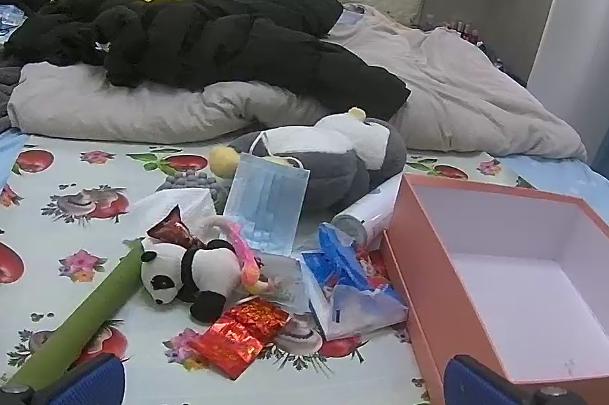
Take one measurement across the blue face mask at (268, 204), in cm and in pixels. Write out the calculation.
Real size ≈ 9.3 cm
Endpoints: (228, 196), (300, 212)
Size in the image = sqrt((300 - 228)^2 + (212 - 196)^2) = 74 px
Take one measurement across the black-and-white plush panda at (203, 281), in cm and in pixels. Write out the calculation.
Real size ≈ 10.6 cm
Endpoints: (141, 280), (239, 282)
Size in the image = sqrt((239 - 141)^2 + (282 - 280)^2) = 98 px
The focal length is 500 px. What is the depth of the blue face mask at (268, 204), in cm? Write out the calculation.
Depth = focal length * real size / size in the image = 500 * 9.3 / 74 = 62.8 cm
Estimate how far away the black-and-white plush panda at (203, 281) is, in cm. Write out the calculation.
Depth = focal length * real size / size in the image = 500 * 10.6 / 98 = 54.1 cm
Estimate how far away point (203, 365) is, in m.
0.475
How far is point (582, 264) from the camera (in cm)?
64.7
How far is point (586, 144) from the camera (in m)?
2.330
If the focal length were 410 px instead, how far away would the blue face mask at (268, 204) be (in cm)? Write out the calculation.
Depth = focal length * real size / size in the image = 410 * 9.3 / 74 = 51.5 cm
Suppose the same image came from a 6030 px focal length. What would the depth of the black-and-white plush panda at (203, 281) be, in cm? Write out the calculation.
Depth = focal length * real size / size in the image = 6030 * 10.6 / 98 = 652.2 cm
